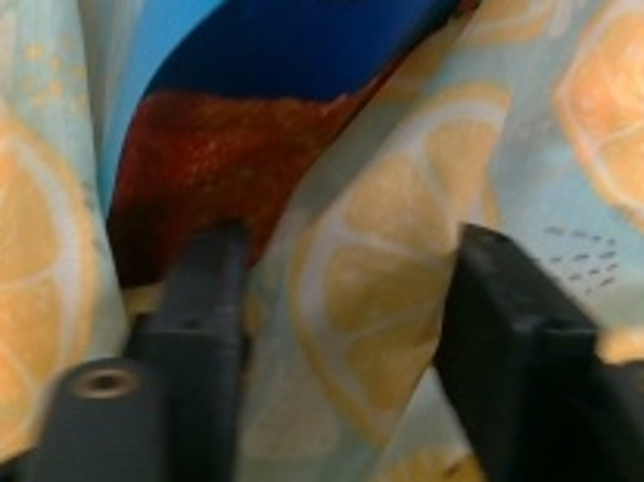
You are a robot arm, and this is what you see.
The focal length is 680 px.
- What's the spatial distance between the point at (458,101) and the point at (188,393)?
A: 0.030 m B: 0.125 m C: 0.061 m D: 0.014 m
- C
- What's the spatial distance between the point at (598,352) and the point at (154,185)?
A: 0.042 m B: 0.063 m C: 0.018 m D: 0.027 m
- B
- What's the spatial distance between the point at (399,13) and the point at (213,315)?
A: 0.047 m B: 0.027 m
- A
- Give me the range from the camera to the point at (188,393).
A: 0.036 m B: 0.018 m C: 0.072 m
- C
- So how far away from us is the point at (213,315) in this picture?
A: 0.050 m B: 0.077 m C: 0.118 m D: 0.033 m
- B
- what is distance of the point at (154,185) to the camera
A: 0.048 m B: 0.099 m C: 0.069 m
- B
